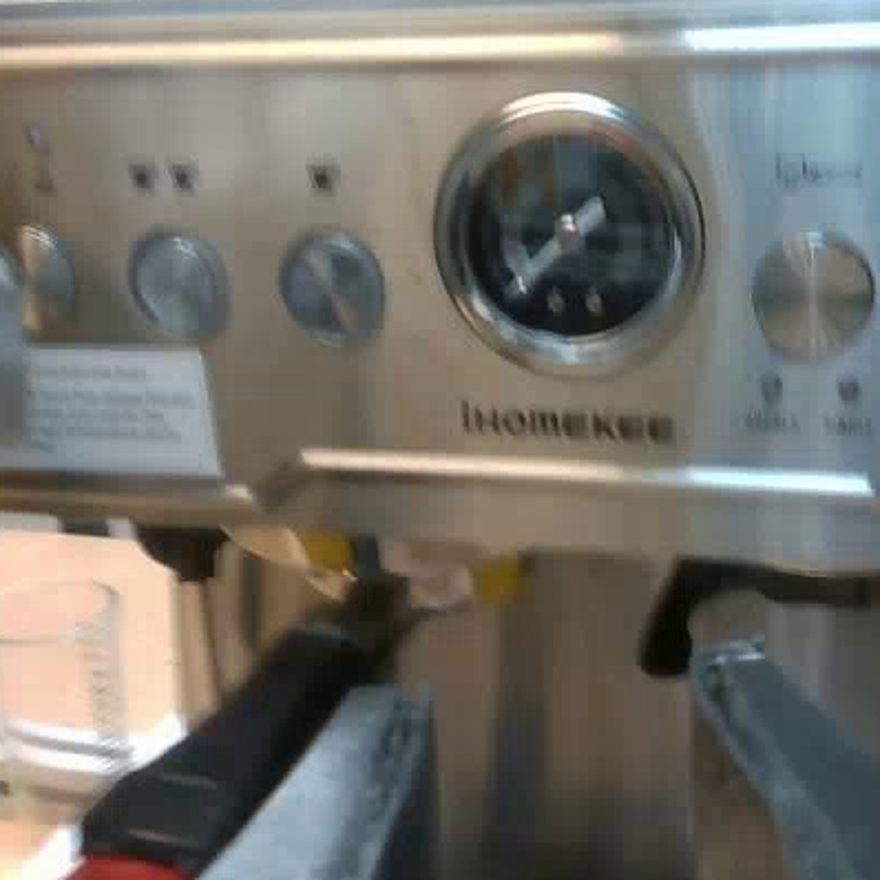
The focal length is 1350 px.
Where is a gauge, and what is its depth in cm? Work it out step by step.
Position in the image: (569, 208)
Endpoints: (568, 96), (568, 368)
Apparent size = 368 - 96 = 272 px
True size: about 4.7 cm
Depth = focal length * true size / apparent size = 1350 * 4.7 / 272 = 23.3 cm
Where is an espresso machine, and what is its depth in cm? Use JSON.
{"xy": [717, 290], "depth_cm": 23.2}
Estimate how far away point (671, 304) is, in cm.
23.6
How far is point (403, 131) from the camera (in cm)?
23.5
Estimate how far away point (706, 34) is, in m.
0.219
